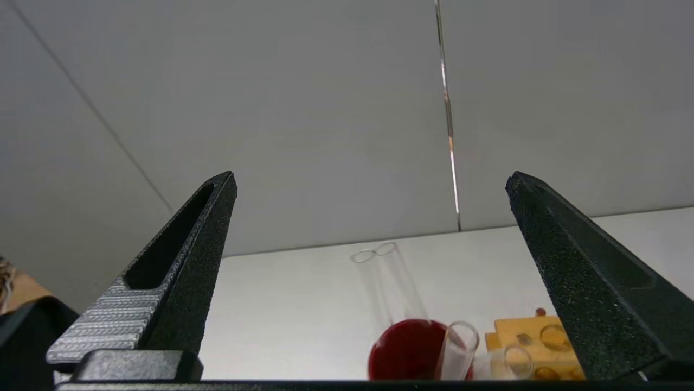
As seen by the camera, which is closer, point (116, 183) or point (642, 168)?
point (642, 168)

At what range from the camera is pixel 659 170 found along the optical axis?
0.389 metres

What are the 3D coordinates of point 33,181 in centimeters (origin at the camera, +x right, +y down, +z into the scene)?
(-46.1, -1.7, 51.4)

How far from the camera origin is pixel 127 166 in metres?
0.475

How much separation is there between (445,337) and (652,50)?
319 mm

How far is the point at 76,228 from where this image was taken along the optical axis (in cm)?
57.9

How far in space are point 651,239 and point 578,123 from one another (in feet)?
0.541

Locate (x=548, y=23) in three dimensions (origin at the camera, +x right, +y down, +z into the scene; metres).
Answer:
(0.184, -0.152, 0.311)

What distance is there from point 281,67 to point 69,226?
0.483m

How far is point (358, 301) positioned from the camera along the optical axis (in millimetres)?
442

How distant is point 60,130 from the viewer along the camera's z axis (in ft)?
1.460

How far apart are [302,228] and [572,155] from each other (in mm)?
354

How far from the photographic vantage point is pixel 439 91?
1.186ft

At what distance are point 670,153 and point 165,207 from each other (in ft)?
2.098

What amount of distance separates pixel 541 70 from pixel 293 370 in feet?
1.343

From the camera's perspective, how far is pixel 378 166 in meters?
0.430

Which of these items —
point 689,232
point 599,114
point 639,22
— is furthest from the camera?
point 689,232

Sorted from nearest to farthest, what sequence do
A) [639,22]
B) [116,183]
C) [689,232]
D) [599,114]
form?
[639,22]
[599,114]
[689,232]
[116,183]

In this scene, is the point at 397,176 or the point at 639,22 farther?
the point at 397,176

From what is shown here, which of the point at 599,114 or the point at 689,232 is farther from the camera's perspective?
the point at 689,232

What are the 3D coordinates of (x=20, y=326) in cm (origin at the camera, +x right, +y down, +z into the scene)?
(-82.9, 34.2, 89.2)

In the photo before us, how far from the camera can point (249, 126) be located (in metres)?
0.413

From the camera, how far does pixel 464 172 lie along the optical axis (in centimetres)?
42.0
